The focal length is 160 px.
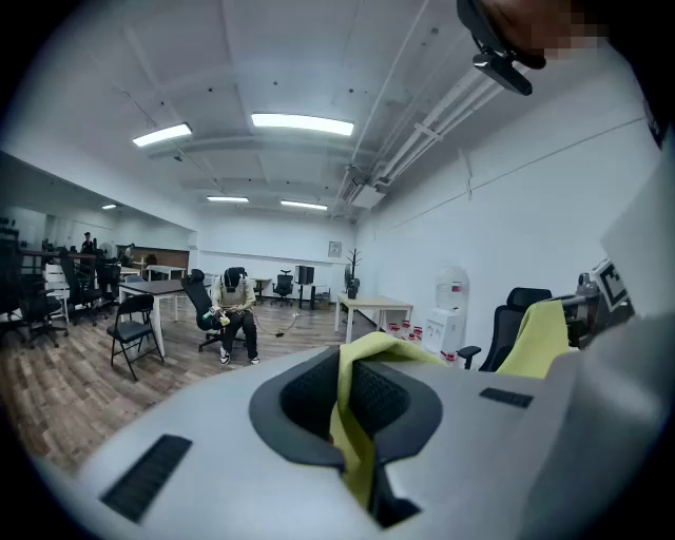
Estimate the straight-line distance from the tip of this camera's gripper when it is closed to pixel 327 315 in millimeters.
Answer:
4042

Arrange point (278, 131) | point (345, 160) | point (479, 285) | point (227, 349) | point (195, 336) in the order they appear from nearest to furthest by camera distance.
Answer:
point (479, 285) → point (227, 349) → point (195, 336) → point (278, 131) → point (345, 160)

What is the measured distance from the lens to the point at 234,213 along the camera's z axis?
4602 millimetres

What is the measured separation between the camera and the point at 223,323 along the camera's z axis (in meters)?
1.327

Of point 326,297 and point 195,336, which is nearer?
point 195,336

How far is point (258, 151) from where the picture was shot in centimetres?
238.3

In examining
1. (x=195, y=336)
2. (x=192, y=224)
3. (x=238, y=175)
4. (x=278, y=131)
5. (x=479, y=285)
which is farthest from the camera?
(x=192, y=224)

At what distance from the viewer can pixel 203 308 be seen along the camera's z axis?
1.580 meters

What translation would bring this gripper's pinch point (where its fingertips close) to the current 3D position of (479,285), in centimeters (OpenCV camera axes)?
(135.6, 9.3, 110.5)

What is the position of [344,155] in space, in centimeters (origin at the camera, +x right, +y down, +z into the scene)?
(13.8, -221.6, 266.0)

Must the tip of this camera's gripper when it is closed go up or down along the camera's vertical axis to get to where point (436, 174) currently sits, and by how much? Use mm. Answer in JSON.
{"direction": "up", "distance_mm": 1394}

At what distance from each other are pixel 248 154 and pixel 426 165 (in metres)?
3.427

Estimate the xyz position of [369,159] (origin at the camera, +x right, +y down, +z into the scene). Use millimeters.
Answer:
(637, -2175, 2709)

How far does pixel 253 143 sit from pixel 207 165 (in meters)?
1.518

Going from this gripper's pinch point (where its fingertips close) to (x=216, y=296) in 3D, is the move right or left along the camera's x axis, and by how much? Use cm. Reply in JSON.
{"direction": "left", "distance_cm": 143.3}

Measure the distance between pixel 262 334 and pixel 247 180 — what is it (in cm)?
394.2

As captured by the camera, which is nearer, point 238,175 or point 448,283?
point 448,283

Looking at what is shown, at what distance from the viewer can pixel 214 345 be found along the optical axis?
1728 millimetres

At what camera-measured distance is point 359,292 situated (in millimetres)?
4747

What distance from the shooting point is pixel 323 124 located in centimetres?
142.7

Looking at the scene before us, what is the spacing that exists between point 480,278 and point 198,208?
714.1cm

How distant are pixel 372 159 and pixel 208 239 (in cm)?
547.1

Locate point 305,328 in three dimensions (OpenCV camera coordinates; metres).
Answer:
(-0.623, 1.144, 2.953)

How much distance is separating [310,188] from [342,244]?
84.97 inches

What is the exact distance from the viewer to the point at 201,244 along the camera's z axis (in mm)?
4395

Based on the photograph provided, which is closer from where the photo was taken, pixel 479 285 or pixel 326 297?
pixel 479 285

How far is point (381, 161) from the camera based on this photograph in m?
2.294
